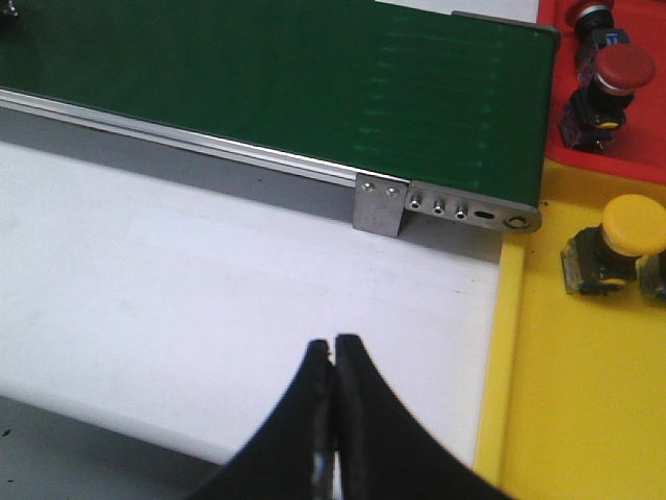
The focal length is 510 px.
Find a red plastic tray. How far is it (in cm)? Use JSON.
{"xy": [637, 155], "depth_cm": 40.1}
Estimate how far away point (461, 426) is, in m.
0.313
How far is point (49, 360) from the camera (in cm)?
33.4
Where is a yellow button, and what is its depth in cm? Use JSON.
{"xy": [635, 219], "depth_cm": 28.8}
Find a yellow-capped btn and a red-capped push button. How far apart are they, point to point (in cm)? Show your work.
Yellow-capped btn: at (599, 257), depth ≈ 31.5 cm
Red-capped push button: at (625, 68), depth ≈ 34.2 cm
Difference in the image plane ≈ 12.8 cm
Depth difference = 34.2 - 31.5 = 2.7 cm
Total distance = √(difference in the image plane² + depth difference²) = √(12.8² + 2.7²) = 13.1 cm
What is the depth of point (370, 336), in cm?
34.0
